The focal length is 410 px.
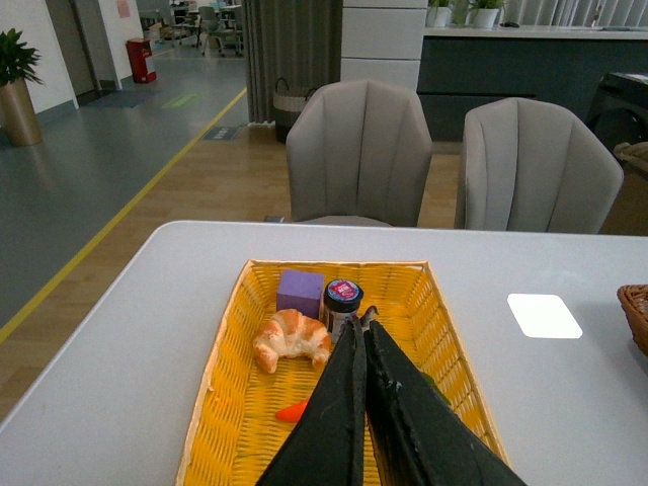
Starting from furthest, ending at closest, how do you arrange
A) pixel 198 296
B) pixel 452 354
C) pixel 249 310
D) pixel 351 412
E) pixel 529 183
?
pixel 529 183 > pixel 198 296 > pixel 249 310 > pixel 452 354 > pixel 351 412

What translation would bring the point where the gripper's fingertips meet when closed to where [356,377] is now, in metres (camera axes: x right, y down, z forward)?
(-0.003, 0.003, -0.025)

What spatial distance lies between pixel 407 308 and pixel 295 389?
21.3 centimetres

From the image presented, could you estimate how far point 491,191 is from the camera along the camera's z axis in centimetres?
99.8

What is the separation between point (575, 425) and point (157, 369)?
1.677 feet

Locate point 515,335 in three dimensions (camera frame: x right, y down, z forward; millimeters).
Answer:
(278, 126, 580)

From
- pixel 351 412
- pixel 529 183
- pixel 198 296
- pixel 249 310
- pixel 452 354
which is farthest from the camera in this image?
pixel 529 183

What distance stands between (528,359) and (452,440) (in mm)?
556

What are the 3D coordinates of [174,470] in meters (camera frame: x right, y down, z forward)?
(-0.151, 0.226, 0.407)

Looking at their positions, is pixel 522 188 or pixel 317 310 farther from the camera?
pixel 522 188

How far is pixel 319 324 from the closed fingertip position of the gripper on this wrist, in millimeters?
418

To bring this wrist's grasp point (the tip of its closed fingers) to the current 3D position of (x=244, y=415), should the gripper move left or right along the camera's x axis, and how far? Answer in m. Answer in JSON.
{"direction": "left", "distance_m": 0.095}

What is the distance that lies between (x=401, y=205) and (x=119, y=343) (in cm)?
79.6

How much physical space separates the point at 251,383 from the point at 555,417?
35.8 centimetres

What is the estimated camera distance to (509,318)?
2.006ft

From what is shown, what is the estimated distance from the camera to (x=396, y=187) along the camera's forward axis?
1114 millimetres

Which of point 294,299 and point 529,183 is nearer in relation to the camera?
point 294,299

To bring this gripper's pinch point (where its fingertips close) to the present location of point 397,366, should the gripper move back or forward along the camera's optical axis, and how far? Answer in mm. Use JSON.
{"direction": "back", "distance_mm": 22}

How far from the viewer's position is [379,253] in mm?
767

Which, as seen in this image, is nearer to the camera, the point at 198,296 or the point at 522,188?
the point at 198,296

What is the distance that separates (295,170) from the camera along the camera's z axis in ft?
3.663

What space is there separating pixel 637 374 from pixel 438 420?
2.023 ft

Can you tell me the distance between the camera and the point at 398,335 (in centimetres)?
55.5

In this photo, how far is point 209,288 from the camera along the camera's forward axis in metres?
0.672

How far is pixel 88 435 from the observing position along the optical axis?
44.3cm

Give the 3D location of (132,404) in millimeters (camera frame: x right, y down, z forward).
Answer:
(-227, 186, 477)

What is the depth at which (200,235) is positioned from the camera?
0.821 m
